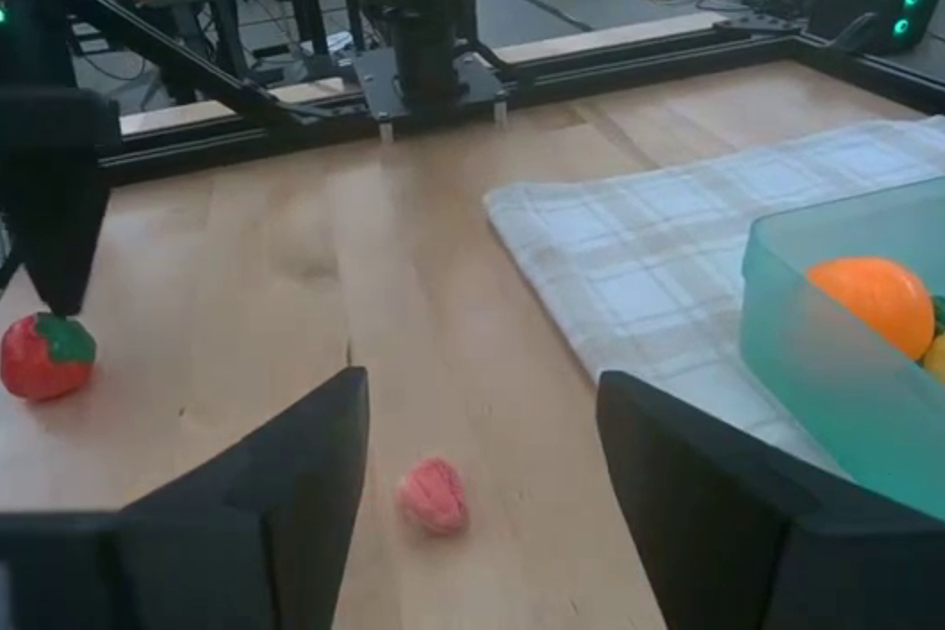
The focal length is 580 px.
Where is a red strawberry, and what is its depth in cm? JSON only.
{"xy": [47, 341], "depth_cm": 29.5}
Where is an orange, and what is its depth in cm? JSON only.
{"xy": [878, 290], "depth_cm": 23.1}
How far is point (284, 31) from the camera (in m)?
3.234
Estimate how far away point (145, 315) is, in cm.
36.0
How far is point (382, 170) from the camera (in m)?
0.479
